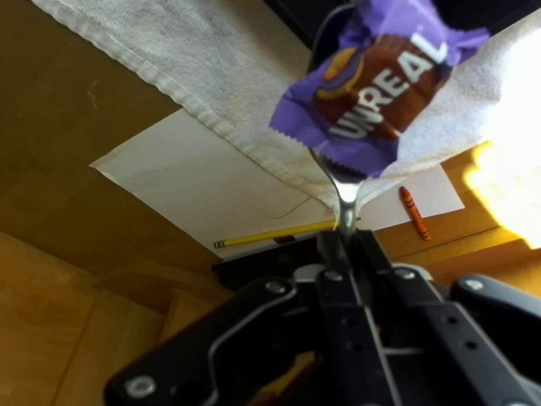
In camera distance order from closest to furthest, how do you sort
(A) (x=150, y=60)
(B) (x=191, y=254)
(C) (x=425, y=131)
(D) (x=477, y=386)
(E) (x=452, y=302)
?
(D) (x=477, y=386)
(E) (x=452, y=302)
(A) (x=150, y=60)
(C) (x=425, y=131)
(B) (x=191, y=254)

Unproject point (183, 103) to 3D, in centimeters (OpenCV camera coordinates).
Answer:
(-6.8, -7.8, 32.4)

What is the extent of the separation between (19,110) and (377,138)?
1.107ft

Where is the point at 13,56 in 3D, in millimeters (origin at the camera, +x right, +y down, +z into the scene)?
(-191, -109, 310)

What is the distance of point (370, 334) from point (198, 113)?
0.27 m

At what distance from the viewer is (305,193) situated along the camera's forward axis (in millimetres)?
396

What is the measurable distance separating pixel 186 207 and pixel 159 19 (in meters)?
0.21

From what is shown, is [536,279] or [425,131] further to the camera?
[536,279]

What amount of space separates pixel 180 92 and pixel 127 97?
0.151ft

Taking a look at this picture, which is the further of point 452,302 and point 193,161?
point 193,161

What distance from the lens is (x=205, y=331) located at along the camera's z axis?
3.95 inches

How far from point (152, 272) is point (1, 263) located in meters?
0.18

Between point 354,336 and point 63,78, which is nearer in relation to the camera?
point 354,336

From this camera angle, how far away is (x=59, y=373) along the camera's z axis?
50.6 centimetres

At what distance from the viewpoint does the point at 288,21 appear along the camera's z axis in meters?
0.21

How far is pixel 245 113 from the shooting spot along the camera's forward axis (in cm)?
32.5

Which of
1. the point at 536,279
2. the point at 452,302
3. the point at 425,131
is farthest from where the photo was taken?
the point at 536,279

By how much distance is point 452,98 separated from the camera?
0.29m

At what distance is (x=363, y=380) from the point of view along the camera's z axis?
75 mm

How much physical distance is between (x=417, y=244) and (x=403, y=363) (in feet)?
1.26

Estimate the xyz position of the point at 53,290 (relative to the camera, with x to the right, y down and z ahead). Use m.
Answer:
(-0.284, 0.114, 0.544)

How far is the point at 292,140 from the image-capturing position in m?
0.34

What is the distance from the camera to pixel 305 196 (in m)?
0.40
